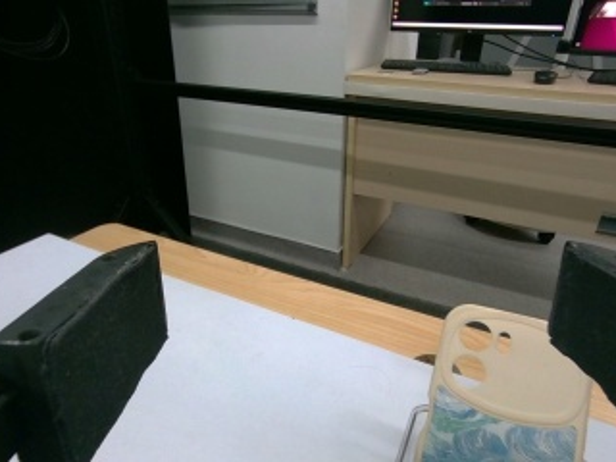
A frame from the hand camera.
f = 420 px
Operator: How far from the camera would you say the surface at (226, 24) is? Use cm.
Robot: about 146.3 centimetres
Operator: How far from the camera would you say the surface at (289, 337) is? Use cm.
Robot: about 41.2 centimetres
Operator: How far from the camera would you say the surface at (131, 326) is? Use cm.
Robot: about 8.1 centimetres
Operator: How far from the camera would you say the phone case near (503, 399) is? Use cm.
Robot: about 23.0 centimetres
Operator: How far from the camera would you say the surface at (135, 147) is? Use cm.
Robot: about 154.1 centimetres
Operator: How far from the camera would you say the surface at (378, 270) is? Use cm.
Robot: about 169.0 centimetres
